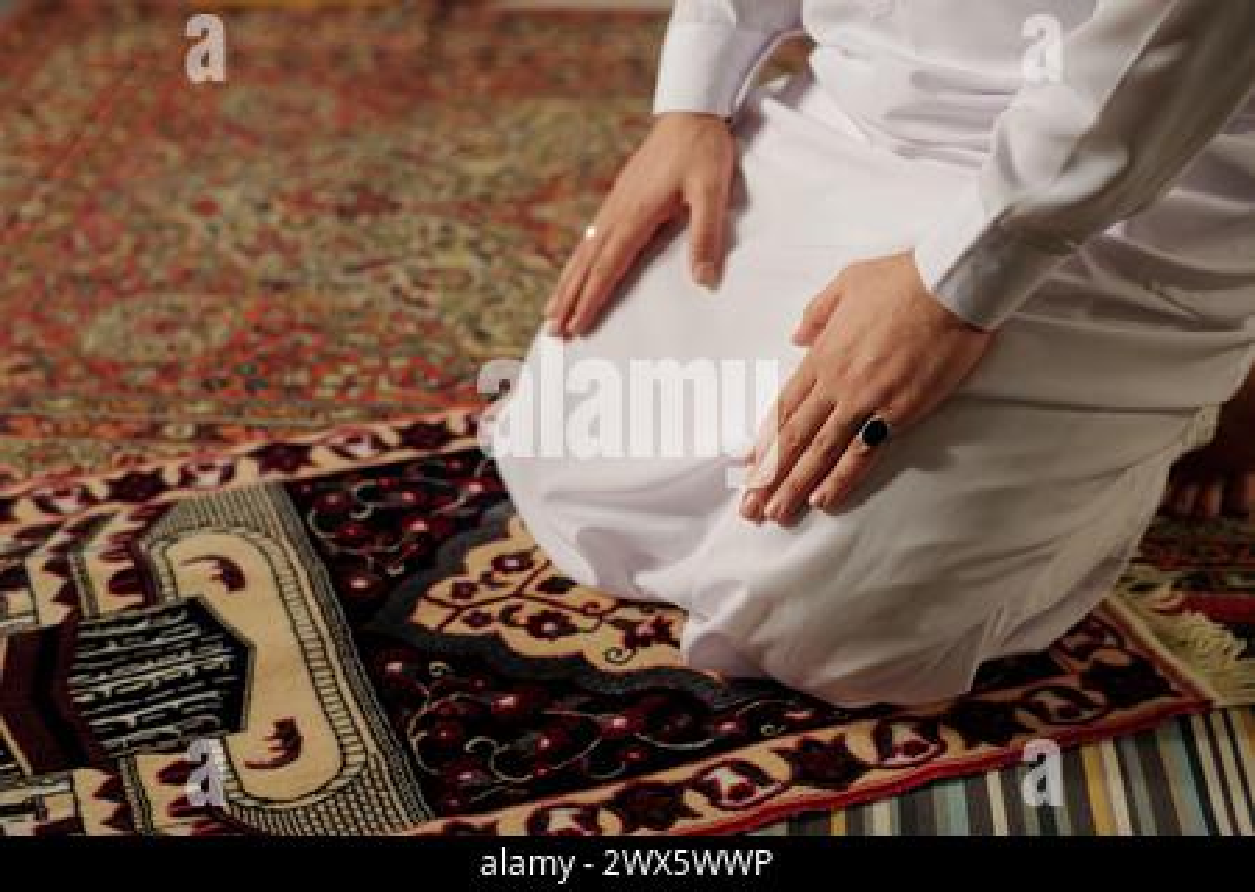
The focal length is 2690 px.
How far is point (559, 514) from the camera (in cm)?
195.9
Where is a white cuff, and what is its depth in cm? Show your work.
Pixel: (983, 263)
Endpoints: (918, 243), (1041, 282)
Apparent size = √((1041 - 918)² + (282 - 243)²) = 129 px
Physical size ≈ 8.0 cm
Distance = focal length · physical size / apparent size = 2690 · 8.0 / 129 = 166.8 cm
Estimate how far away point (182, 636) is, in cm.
191.1
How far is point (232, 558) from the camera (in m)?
2.00
